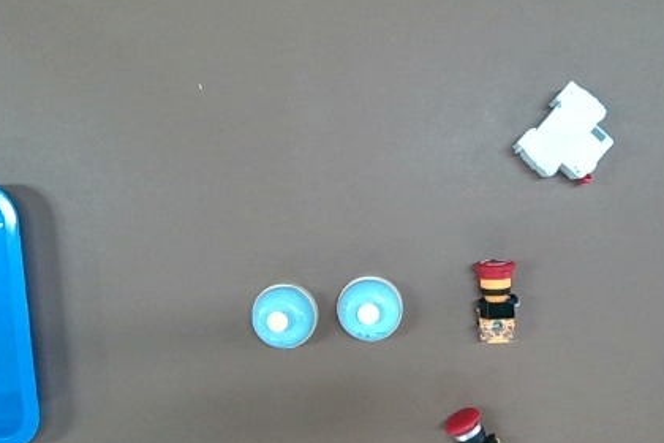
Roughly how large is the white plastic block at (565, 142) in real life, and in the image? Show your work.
Actual span ≈ 8.2 cm
Edges: (539, 174), (599, 103)
Span in the image = √((599 - 539)² + (174 - 103)²) = 93 px
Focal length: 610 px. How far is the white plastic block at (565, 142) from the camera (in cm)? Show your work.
Distance = focal length · actual span / span in the image = 610 · 8.2 / 93 = 53.8 cm
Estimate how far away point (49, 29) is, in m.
0.579
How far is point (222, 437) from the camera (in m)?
0.629
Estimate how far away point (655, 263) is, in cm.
59.5
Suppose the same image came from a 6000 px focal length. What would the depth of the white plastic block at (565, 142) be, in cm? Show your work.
Distance = focal length · actual span / span in the image = 6000 · 8.2 / 93 = 529.0 cm
